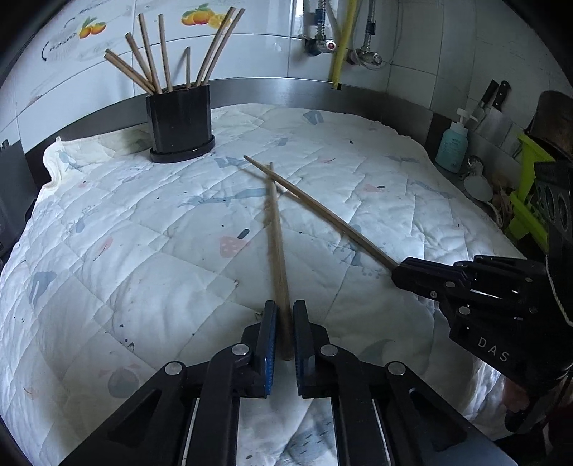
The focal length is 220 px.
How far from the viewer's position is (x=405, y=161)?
13.35 inches

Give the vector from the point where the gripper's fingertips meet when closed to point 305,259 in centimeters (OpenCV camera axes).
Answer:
(1.4, -2.7, 2.9)

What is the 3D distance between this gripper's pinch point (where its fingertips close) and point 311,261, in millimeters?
43

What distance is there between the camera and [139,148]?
12.45 inches

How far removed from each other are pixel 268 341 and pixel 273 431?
51 millimetres

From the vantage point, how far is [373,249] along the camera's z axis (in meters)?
0.166

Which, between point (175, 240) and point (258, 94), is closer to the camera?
point (175, 240)

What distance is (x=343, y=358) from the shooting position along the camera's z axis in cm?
7.2

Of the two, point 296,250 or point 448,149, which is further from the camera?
point 448,149

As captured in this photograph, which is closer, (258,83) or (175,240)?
(175,240)

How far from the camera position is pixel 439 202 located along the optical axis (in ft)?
0.810

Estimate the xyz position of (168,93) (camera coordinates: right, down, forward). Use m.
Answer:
(-0.157, -0.206, 0.207)

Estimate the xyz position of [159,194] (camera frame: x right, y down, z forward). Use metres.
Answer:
(-0.145, -0.062, 0.214)

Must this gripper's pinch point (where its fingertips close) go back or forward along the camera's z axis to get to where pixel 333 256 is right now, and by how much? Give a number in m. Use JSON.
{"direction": "forward", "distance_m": 0.032}

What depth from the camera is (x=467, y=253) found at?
17.9 centimetres

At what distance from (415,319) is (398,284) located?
0.097 ft

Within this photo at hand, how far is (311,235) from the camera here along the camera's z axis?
7.02 inches

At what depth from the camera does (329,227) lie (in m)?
0.188

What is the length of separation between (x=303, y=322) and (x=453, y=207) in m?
0.292

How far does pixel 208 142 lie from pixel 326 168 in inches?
7.28

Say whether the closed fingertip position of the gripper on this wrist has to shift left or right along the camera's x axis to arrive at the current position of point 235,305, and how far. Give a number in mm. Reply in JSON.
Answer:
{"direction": "left", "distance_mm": 31}

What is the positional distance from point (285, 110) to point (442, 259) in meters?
0.404

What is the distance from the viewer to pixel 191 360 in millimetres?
102

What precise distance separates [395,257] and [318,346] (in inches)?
4.57

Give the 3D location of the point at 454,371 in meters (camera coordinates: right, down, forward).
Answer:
(0.112, 0.082, 0.098)

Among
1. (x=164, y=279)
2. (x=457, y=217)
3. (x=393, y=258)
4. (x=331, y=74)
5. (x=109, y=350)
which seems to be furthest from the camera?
(x=331, y=74)

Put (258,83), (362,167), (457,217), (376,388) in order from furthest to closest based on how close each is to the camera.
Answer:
(258,83) > (362,167) > (457,217) > (376,388)
